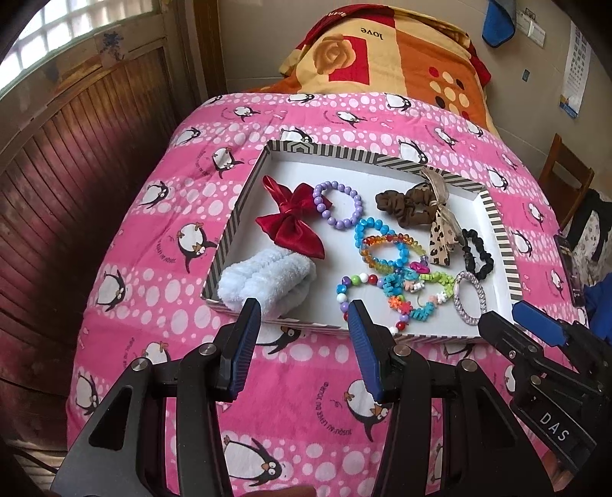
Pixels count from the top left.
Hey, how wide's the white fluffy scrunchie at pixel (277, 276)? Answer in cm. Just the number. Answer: 5.0
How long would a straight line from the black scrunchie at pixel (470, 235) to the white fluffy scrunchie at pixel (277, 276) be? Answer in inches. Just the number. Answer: 9.9
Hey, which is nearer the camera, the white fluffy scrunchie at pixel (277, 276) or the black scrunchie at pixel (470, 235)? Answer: white fluffy scrunchie
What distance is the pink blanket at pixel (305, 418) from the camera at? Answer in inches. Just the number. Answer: 6.3
